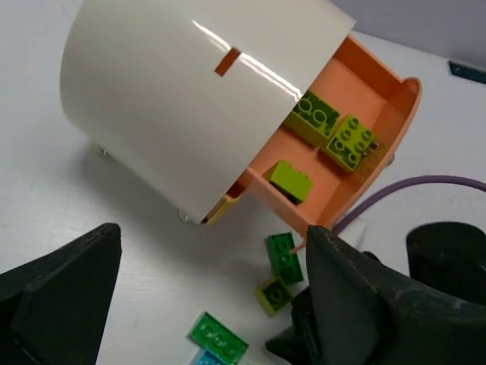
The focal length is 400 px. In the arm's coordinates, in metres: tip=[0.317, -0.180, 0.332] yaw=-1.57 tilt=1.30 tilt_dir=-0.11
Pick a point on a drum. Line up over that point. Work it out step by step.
Drum: pixel (183, 74)
Going straight down, the gripper lands at: (116, 310)
Gap right in the image ~ 0.007 m
Gap up in the image ~ 0.140 m
Image right, in the arm's axes = (cos(yaw), sin(yaw)) = (cos(-1.57), sin(-1.57)) = (0.001, -1.000)
Image up, in the arm's axes = (-sin(yaw), cos(yaw)) = (1.000, 0.001)
Move = gap right * image right + gap up * image up = 0.007 * (0.001, -1.000) + 0.140 * (1.000, 0.001) = (0.140, -0.007) m
Goal = tip + move = (0.317, -0.180) + (0.140, -0.007) = (0.457, -0.187) m
Length of the move = sqrt(0.140**2 + (-0.007)**2) = 0.140 m
Lined up already (within 0.02 m)? 0.140 >= 0.02, so no
